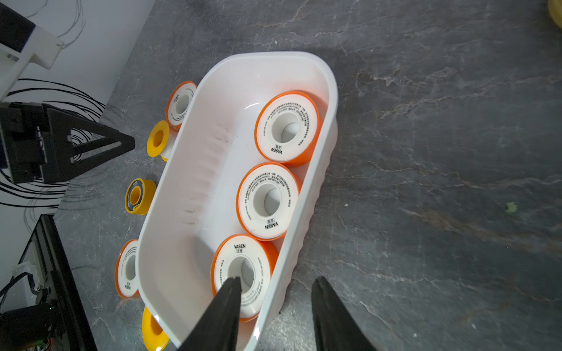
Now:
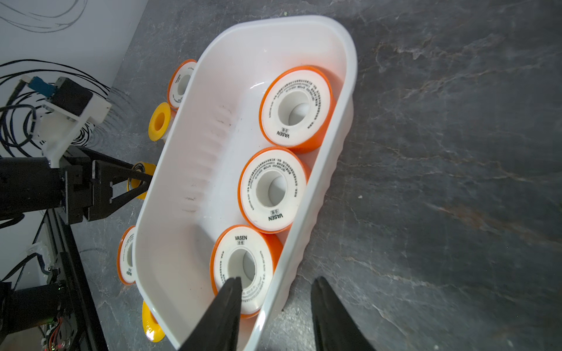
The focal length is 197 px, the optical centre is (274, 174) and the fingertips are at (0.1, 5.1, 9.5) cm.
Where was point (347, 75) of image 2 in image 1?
[330, 101]
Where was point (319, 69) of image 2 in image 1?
[306, 94]
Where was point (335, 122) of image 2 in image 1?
[321, 140]
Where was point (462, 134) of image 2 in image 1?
[428, 149]
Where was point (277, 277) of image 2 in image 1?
[274, 281]
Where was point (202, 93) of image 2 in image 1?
[202, 113]
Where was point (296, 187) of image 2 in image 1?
[289, 198]
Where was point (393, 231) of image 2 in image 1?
[375, 234]
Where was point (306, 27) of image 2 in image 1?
[293, 60]
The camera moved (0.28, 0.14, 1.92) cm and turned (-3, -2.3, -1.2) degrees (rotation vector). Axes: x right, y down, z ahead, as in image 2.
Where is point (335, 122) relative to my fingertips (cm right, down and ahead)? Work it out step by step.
In image 1: (321, 140)
Lens distortion: small, but non-square pixels can throw off triangulation
Estimated depth ~ 11.9 cm
Right of the camera ~ 3.6 cm
Down from the camera ~ -2.9 cm
From the fingertips = (right, down, depth) - fingertips = (3.6, -2.9, 11.9) - (0.1, 5.1, 9.5) = (3.5, -8.0, 2.4) cm
Would closing now pinch that exact spot? no
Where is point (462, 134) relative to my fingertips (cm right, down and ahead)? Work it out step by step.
In image 1: (428, 149)
Lens distortion: small
Without the rotation = (428, 149) rotated by (3, 2.3, 1.2) degrees = (443, 141)
Shift in x = 443 - 462 = -19 px
Pixels from centre = 443 - 274 = 169 px
Depth = (focal length * move right - pixels from centre * move ahead) / shift = (197 * 0.28 - 169 * 1.92) / (-19) = (55.16 - 324.48) / (-19) = -269.32 / (-19) = 14.2 cm
Right of the camera ~ 13.6 cm
Down from the camera ~ -2.7 cm
From the fingertips = (right, down, depth) - fingertips = (13.6, -2.7, 14.2) - (0.1, 5.1, 9.5) = (13.5, -7.8, 4.7) cm
Would closing now pinch that exact spot? no
